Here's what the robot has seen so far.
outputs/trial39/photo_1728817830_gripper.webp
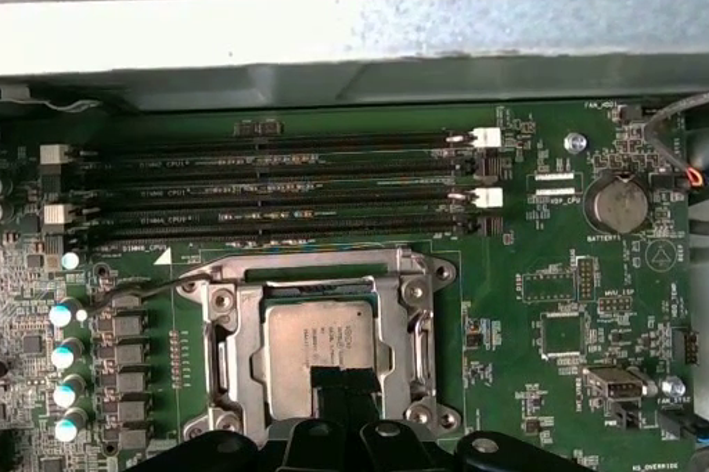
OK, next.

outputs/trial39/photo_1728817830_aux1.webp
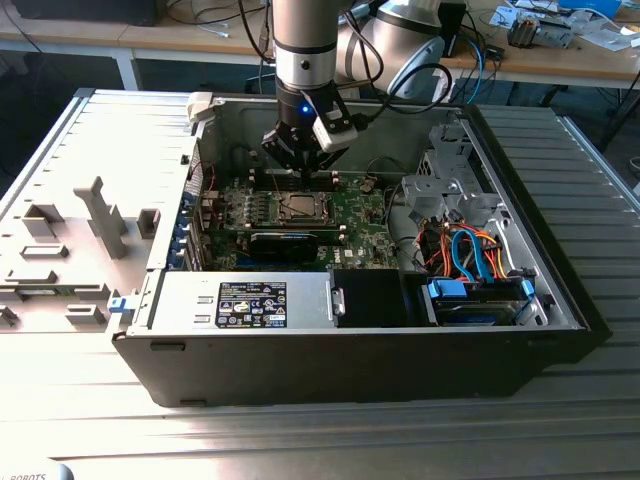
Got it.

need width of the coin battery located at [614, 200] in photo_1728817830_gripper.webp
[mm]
24 millimetres
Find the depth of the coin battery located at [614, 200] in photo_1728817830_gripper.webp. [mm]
200 millimetres
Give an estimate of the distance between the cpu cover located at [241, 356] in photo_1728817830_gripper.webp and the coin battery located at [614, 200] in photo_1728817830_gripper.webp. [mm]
148 millimetres
